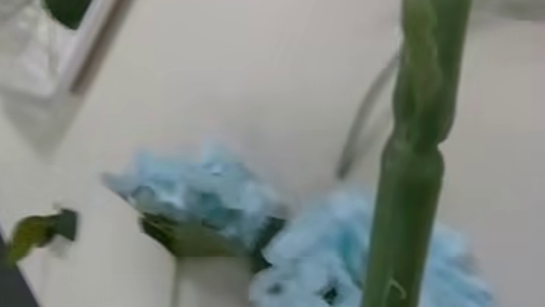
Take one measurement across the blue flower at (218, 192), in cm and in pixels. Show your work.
Physical span: about 12.9 cm
Endpoints: (135, 163), (282, 215)
Apparent span = sqrt((282 - 135)^2 + (215 - 163)^2) = 156 px
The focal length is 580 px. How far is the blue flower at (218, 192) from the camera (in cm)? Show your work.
Depth = focal length * physical span / apparent span = 580 * 12.9 / 156 = 48.0 cm
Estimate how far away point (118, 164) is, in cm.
68.6
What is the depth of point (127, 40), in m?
0.790
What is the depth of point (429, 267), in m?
0.362
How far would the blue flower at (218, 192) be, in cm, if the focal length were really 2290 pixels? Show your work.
Depth = focal length * physical span / apparent span = 2290 * 12.9 / 156 = 189.4 cm
